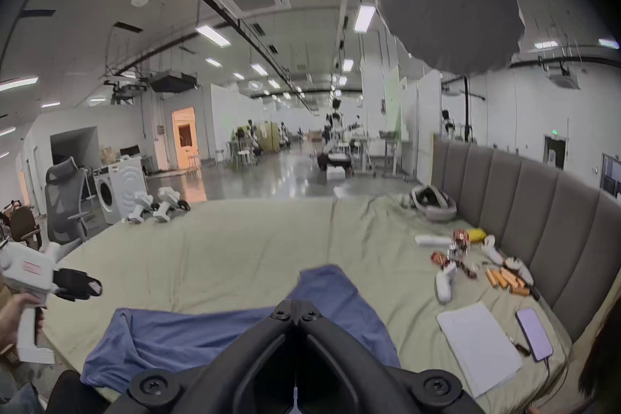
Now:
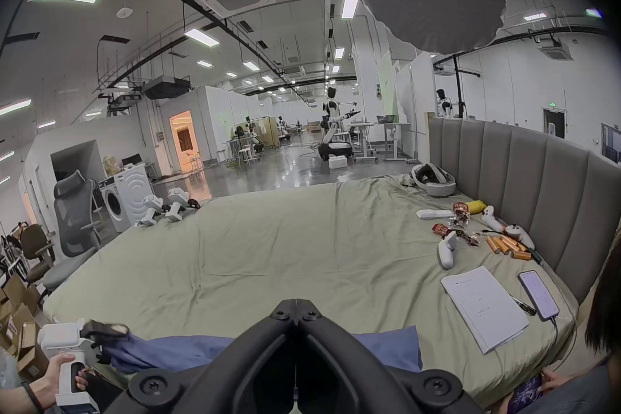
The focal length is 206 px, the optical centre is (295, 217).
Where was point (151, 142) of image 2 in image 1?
[152, 135]
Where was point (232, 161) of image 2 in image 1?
[230, 162]
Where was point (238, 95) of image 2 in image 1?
[243, 97]
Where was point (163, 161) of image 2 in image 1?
[161, 155]
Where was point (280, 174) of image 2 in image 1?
[276, 180]
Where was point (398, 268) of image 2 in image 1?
[393, 299]
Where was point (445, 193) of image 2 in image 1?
[445, 218]
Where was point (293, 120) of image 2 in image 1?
[295, 127]
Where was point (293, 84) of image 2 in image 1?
[299, 92]
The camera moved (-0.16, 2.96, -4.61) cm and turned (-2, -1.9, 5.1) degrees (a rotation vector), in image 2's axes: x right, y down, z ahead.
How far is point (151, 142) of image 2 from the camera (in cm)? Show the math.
In image 1: (152, 135)
Lens distortion: too large to triangulate
Depth: about 610.8 cm
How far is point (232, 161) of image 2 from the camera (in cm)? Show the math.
In image 1: (230, 162)
Lens distortion: small
Corrected for the turn = (230, 162) rotated by (2, 1.9, -5.1) degrees = (232, 161)
Shift in x = 232 - 232 = 0 px, too small to triangulate
Depth: about 631.0 cm
